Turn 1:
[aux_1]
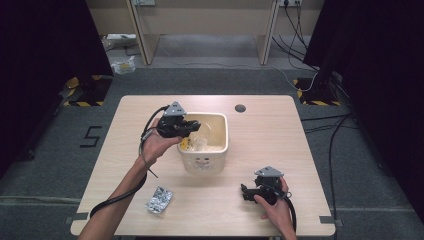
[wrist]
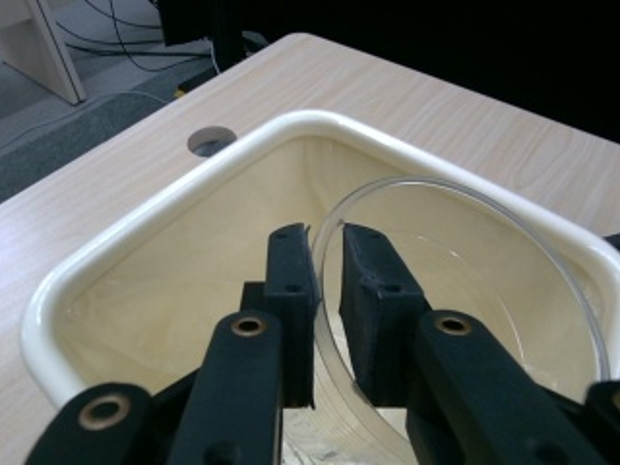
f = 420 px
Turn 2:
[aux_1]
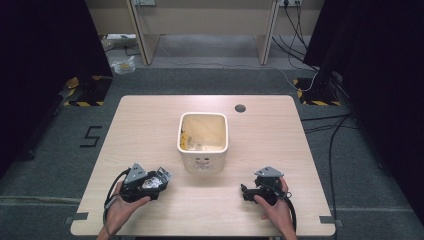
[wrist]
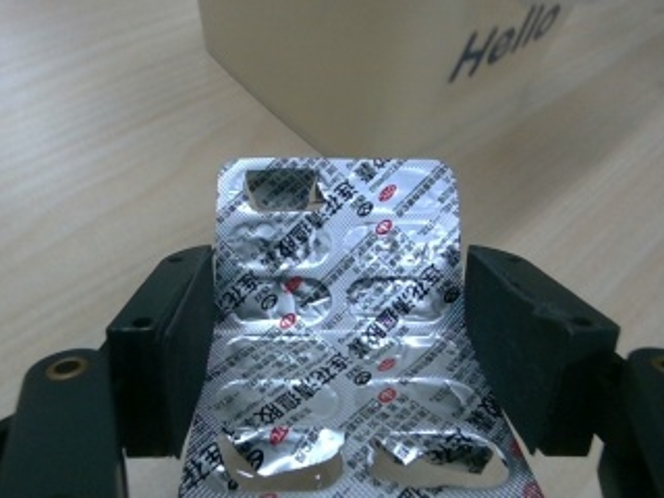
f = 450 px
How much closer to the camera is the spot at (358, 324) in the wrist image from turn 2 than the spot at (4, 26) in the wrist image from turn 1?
1142 mm.
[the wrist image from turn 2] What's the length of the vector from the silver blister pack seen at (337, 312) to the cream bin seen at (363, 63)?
96 mm.
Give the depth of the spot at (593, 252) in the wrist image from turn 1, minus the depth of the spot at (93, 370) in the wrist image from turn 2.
90 mm.
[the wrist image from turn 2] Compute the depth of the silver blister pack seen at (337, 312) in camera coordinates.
104 mm.
